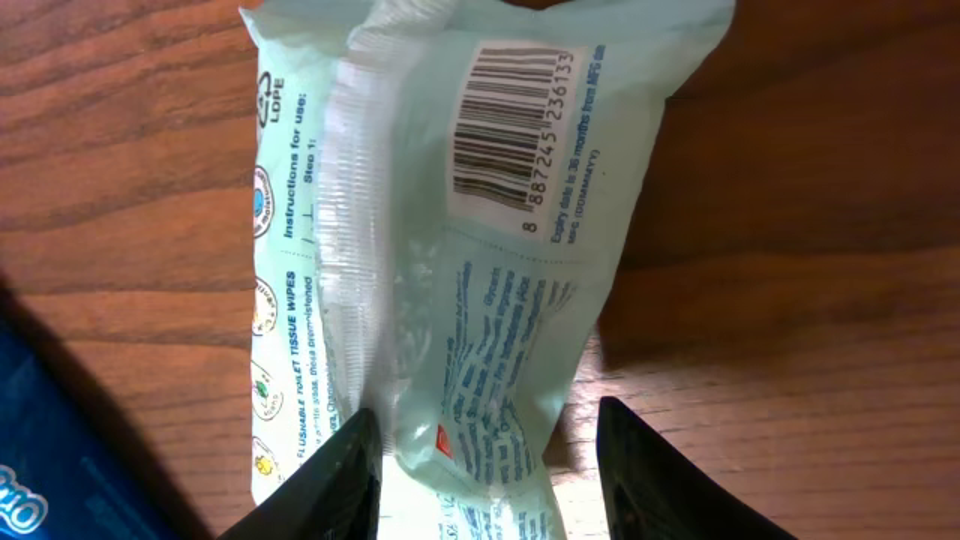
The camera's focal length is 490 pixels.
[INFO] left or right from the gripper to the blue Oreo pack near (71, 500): left
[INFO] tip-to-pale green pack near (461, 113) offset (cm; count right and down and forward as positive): +0, -6, +1
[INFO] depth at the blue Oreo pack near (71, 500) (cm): 13
